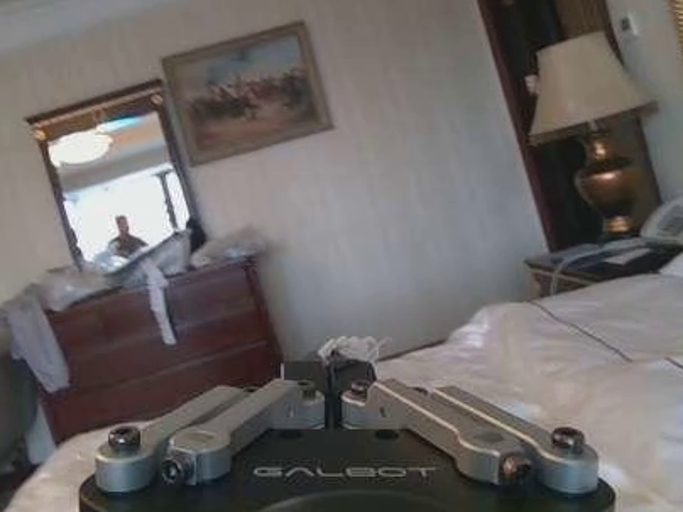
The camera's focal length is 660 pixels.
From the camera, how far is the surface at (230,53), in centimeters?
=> 350.2
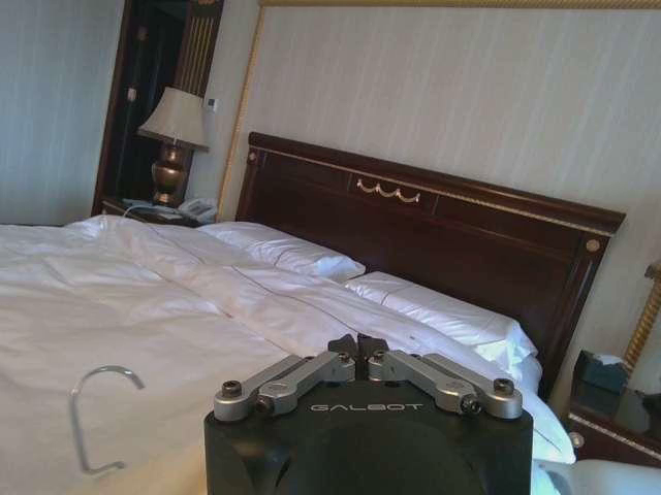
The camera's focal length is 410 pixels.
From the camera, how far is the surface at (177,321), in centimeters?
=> 99.4
